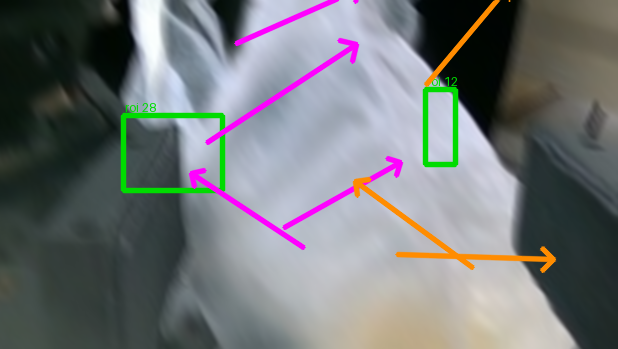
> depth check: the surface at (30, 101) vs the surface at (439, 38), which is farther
surface at (439, 38)
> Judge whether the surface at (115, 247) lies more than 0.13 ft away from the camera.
yes
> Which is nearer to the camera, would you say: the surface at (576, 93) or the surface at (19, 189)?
surface at (19, 189)
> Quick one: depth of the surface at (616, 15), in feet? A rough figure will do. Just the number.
5
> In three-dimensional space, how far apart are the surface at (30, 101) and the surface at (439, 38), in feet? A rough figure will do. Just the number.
5
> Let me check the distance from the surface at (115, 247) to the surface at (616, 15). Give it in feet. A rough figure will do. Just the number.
6
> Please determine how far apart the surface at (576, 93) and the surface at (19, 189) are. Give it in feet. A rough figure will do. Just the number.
6
